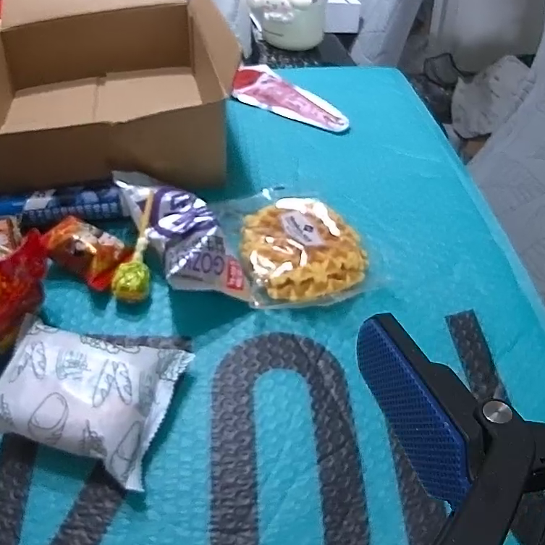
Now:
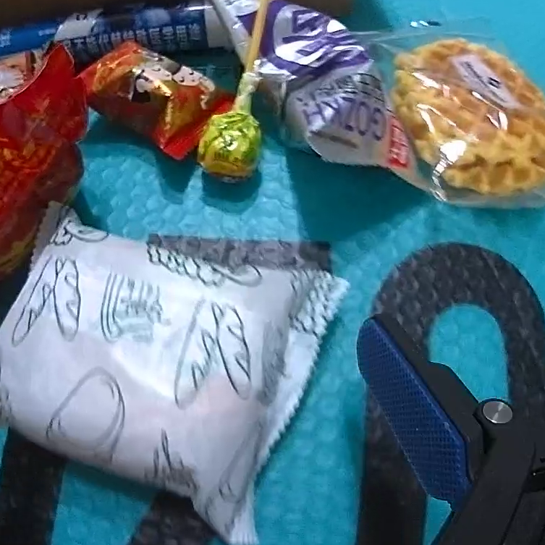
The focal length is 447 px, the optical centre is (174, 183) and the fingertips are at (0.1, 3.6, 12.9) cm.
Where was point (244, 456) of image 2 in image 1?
[130, 436]
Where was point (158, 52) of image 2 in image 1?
[89, 222]
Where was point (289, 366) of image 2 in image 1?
[158, 398]
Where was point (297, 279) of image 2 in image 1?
[162, 352]
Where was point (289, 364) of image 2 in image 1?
[158, 397]
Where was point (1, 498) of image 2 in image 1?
out of view
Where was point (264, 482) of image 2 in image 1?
[149, 466]
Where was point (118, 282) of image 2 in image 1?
[64, 352]
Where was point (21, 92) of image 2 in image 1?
[12, 253]
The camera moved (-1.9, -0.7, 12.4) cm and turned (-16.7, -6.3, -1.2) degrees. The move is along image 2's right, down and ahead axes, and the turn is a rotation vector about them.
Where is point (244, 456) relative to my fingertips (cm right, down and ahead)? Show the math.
In image 1: (130, 436)
Lens distortion: too large to triangulate
Estimated depth ≈ 9.9 cm
Right of the camera ≈ 1.8 cm
Down from the camera ≈ 7.0 cm
From the fingertips = (right, down, depth) − fingertips = (1.8, 7.0, 9.9) − (0.1, 3.6, 12.9) = (1.7, 3.4, -3.0) cm
Between the fingers? no
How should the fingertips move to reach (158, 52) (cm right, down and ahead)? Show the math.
In image 1: (89, 222)
Lens distortion: too large to triangulate
Estimated depth ≈ 22.0 cm
Right of the camera ≈ -0.8 cm
Down from the camera ≈ -6.7 cm
From the fingertips = (right, down, depth) − fingertips = (-0.8, -6.7, 22.0) − (0.1, 3.6, 12.9) = (-0.9, -10.3, 9.1) cm
Between the fingers? no
